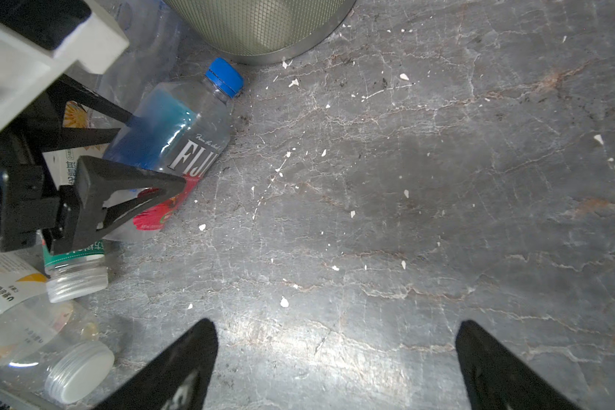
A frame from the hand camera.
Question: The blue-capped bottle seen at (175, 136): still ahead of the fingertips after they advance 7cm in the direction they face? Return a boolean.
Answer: true

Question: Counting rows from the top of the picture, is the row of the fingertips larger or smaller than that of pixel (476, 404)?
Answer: The row number is smaller for the fingertips.

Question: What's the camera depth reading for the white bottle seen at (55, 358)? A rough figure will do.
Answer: Roughly 21cm.

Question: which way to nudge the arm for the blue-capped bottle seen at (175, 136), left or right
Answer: The blue-capped bottle seen at (175, 136)? left.

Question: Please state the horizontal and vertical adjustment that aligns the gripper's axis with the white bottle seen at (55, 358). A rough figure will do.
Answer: 24cm to the left and 13cm down.

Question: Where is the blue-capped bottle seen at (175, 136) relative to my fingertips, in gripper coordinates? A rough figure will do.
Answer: Go 13cm to the left, 3cm up and 15cm forward.

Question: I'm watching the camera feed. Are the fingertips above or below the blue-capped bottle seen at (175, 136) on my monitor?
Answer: The fingertips appear below the blue-capped bottle seen at (175, 136) in the photo.

